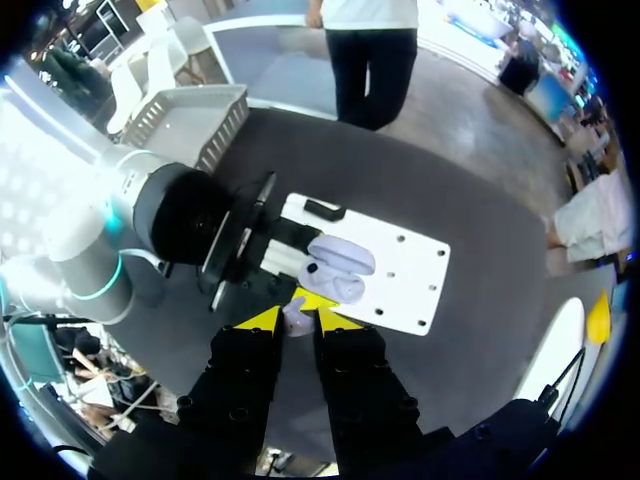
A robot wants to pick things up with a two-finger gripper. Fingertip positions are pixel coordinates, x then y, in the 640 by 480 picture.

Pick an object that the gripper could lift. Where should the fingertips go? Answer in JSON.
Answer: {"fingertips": [[325, 235], [340, 198]]}

